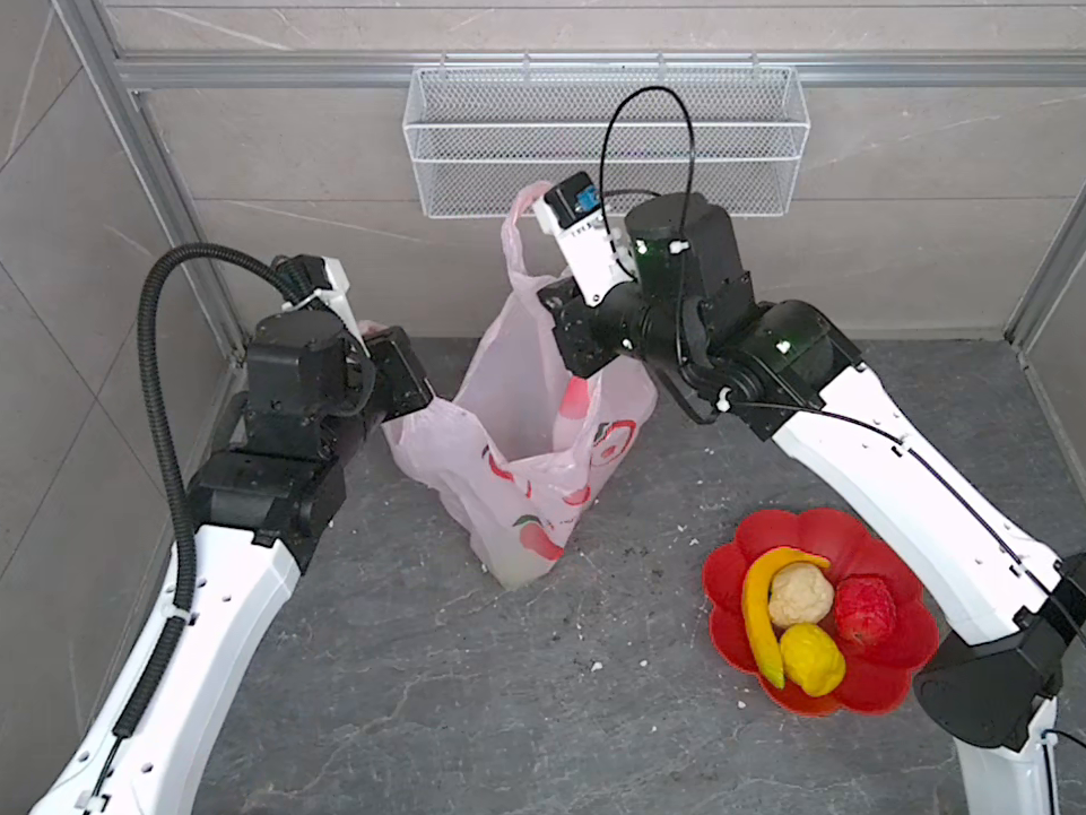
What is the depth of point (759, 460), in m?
1.094
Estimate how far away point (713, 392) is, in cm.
53.3
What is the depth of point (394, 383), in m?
0.661
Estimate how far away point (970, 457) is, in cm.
110.4
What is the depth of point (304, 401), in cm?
54.0
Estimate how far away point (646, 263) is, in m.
0.543
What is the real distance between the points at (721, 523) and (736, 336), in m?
0.529
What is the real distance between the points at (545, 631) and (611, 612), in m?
0.080
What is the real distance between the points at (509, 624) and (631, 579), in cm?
15.3
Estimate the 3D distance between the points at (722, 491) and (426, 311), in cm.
45.5
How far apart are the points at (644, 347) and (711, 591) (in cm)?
41.9
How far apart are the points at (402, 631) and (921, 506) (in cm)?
63.8
